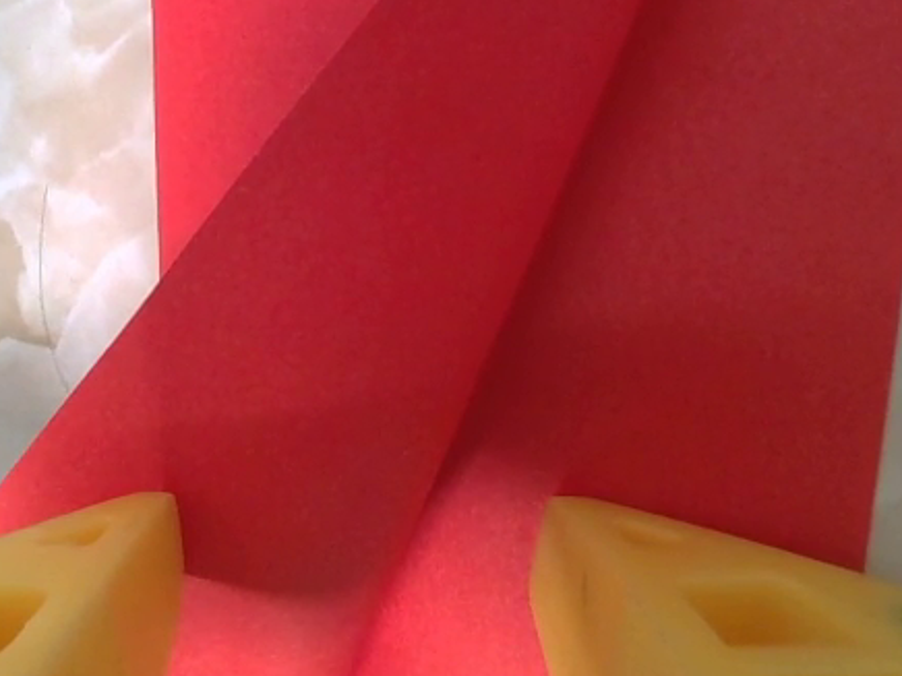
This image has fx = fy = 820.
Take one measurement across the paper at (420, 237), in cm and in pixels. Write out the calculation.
Physical size ≈ 9.2 cm
Edge pixels: (158, 155), (886, 383)
Size in pixels = √((886 - 158)² + (383 - 155)²) = 763 px
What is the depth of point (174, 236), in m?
0.119
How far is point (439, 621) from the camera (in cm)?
9.8
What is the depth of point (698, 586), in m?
0.069
